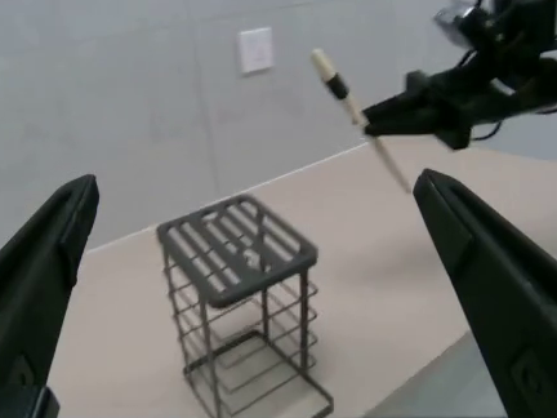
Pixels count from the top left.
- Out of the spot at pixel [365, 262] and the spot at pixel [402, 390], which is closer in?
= spot at pixel [402, 390]
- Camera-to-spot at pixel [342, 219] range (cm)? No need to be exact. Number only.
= 90
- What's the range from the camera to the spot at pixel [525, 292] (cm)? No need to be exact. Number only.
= 9
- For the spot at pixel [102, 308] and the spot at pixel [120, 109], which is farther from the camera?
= spot at pixel [120, 109]
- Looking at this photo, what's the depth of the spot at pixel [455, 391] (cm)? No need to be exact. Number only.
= 67
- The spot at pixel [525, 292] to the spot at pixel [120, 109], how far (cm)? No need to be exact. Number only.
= 81
